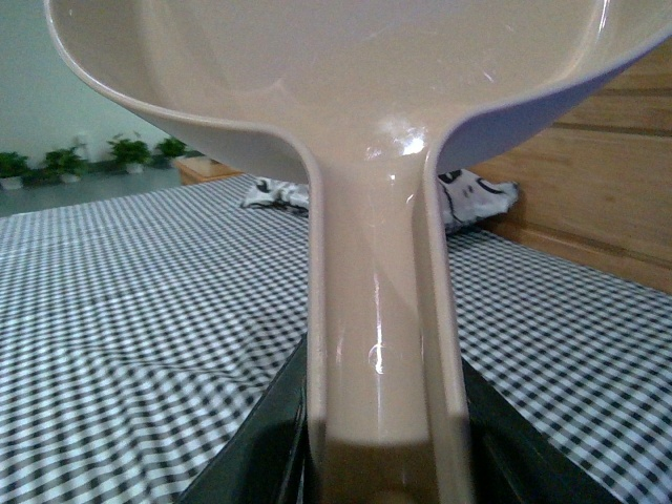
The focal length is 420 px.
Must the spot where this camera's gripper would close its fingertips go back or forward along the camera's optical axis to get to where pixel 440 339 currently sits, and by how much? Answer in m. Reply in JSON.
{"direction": "back", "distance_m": 0.027}

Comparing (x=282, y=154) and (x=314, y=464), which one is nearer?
(x=314, y=464)

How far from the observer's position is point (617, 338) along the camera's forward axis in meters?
0.559

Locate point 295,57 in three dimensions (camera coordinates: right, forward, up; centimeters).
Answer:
(-1.6, 16.8, 8.1)

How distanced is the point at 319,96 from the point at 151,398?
42.4 cm

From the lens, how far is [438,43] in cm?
16.4

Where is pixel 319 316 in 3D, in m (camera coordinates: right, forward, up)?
(-0.003, 0.078, -0.011)

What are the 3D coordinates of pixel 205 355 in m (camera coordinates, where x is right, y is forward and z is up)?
(-0.171, 0.551, -0.129)

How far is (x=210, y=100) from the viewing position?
0.553 feet

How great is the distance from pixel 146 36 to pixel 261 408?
0.553ft

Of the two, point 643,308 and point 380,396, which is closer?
point 380,396

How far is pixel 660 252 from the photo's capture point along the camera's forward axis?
66.5cm

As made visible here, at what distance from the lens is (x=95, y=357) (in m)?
0.546

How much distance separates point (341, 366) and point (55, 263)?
95.6cm

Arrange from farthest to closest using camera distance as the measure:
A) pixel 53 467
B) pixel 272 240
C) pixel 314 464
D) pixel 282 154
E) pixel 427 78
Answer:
1. pixel 272 240
2. pixel 53 467
3. pixel 427 78
4. pixel 282 154
5. pixel 314 464

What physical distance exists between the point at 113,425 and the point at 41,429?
7.2 centimetres

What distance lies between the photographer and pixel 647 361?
51.3 centimetres

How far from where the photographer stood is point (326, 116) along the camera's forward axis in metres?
0.158

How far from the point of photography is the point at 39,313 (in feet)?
2.196

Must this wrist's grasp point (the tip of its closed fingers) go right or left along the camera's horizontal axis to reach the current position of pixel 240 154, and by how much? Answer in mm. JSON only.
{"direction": "left", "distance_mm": 33}

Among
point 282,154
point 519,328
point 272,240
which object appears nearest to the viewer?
point 282,154

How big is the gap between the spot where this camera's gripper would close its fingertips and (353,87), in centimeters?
10.5

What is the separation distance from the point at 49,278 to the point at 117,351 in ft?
1.125

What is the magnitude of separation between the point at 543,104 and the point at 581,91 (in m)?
0.010

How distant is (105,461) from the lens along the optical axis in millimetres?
382

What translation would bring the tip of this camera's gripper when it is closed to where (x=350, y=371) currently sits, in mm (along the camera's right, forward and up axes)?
(-6, -19, -1)

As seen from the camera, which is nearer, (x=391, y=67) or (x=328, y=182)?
(x=328, y=182)
